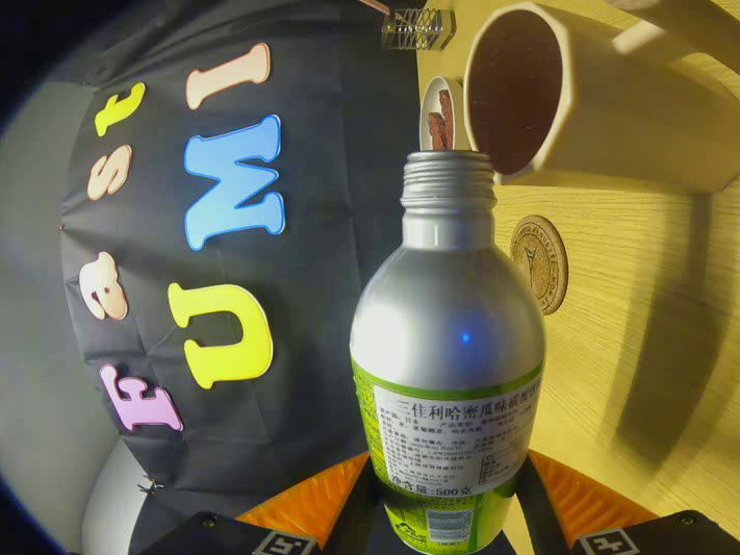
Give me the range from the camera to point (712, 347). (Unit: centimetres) 11.6 centimetres.
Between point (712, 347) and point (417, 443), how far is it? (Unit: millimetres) 181 millimetres.
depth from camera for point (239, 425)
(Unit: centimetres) 88.3 centimetres.
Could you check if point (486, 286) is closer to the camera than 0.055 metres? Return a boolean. False
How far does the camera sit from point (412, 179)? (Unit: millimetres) 95 millimetres.
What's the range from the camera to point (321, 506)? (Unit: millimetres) 91 millimetres.
